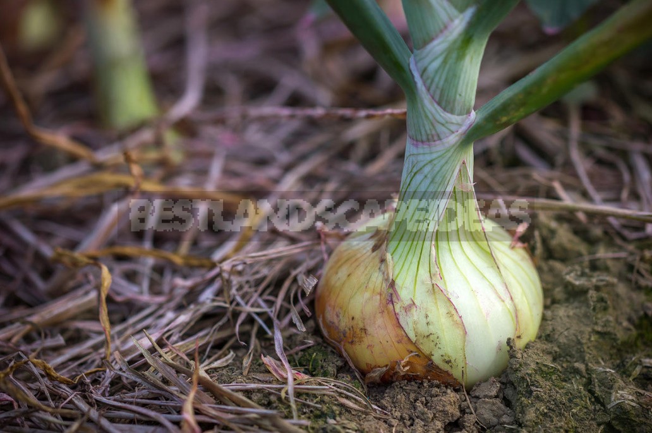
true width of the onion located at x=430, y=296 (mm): 80
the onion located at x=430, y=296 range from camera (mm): 251
